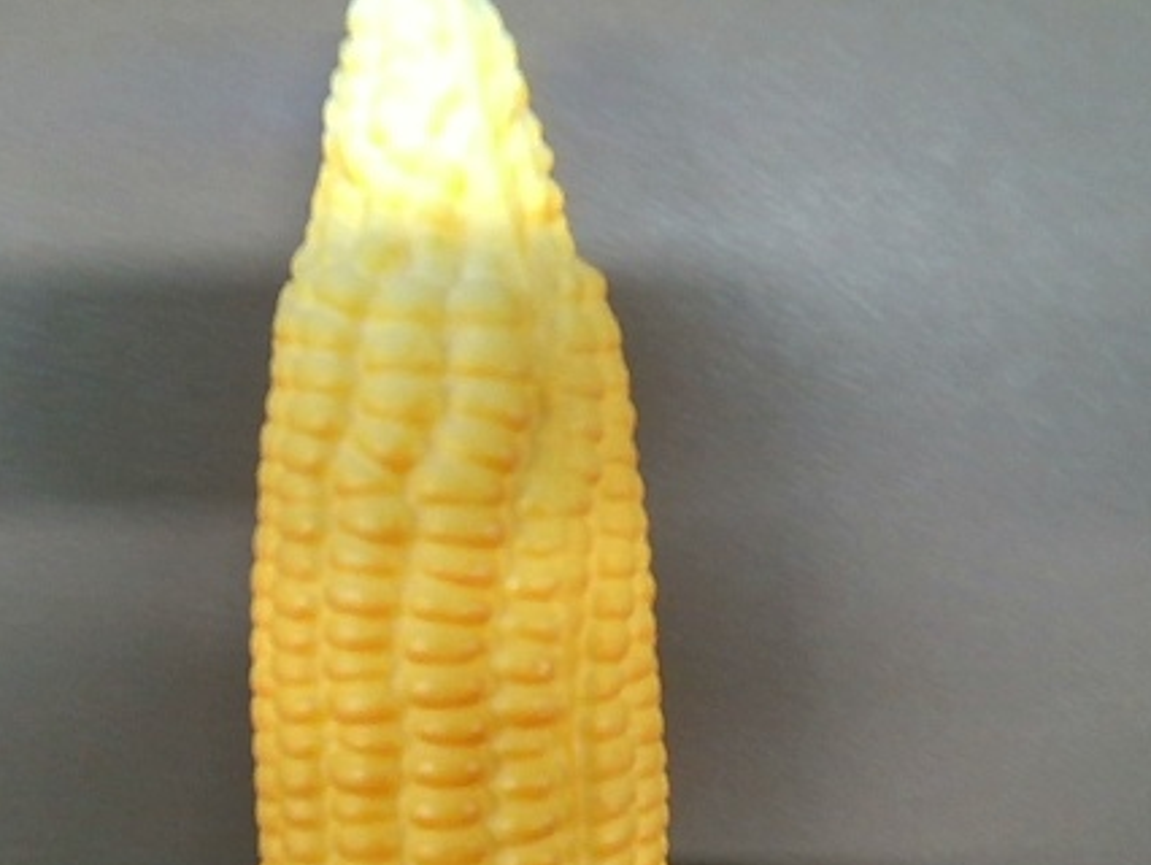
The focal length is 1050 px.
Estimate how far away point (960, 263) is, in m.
0.13
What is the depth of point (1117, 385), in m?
0.14
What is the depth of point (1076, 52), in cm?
12.8
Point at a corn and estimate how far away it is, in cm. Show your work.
Pixel: (460, 777)
Edge pixels: (251, 585), (648, 566)
Apparent size = √((648 - 251)² + (585 - 566)²) = 397 px
True size ≈ 4.2 cm
Distance from the camera = focal length × true size / apparent size = 1050 × 4.2 / 397 = 11.1 cm
